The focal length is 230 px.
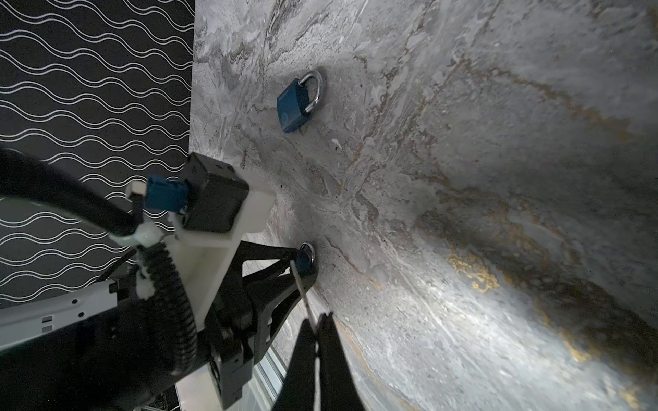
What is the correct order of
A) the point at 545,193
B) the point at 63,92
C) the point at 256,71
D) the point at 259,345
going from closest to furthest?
the point at 545,193 < the point at 259,345 < the point at 256,71 < the point at 63,92

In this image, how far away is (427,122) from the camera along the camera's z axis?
0.14 metres

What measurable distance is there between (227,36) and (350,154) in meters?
0.33

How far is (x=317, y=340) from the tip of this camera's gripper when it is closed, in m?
0.02

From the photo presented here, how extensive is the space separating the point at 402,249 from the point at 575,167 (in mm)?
89

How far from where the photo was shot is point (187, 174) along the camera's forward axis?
0.13 meters

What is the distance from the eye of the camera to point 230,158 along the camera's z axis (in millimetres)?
375

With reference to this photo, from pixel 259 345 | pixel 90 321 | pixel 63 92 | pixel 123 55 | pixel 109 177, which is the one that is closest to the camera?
pixel 90 321

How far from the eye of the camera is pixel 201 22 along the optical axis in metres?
0.48

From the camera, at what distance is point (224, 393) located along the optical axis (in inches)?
5.55

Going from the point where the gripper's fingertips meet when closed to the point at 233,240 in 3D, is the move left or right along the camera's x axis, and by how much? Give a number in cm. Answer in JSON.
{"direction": "left", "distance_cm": 4.6}

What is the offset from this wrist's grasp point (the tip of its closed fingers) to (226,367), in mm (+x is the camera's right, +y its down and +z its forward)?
(-51, 40, 37)

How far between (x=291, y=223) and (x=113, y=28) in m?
0.60

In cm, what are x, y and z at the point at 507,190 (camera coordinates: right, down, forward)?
(9.2, -0.4, 11.2)

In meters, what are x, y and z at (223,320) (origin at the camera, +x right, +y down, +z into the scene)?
(-0.059, 0.071, 0.144)

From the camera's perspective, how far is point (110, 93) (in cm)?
51.4

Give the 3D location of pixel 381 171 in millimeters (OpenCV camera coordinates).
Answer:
(46, -19, 164)

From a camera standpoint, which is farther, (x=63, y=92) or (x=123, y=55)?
(x=123, y=55)

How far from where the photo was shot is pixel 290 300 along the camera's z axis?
20.1cm

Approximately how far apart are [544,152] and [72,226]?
79.7 centimetres

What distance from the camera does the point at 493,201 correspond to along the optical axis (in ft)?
0.38

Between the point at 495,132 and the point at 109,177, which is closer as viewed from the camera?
the point at 495,132

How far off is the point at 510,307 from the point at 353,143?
133 millimetres

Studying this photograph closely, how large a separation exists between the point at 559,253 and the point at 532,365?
0.05 m

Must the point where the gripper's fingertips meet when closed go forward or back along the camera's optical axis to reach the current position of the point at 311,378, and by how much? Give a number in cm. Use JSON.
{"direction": "back", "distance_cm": 3.0}

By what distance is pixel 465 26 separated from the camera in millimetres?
123

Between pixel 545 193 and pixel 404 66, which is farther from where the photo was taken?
pixel 404 66
